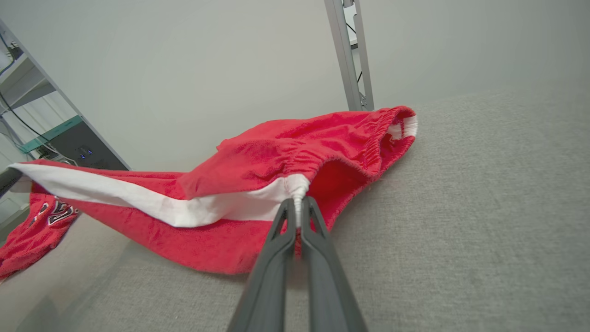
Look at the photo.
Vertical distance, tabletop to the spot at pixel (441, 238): 0 millimeters
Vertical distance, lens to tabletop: 139 millimeters
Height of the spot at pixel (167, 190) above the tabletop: 65 millimeters
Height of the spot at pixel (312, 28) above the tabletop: 101 millimeters
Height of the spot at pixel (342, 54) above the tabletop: 28 millimeters
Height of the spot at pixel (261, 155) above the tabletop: 84 millimeters
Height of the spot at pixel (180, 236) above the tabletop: 35 millimeters
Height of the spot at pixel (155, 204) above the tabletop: 62 millimeters
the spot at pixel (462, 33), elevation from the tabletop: 0 millimeters
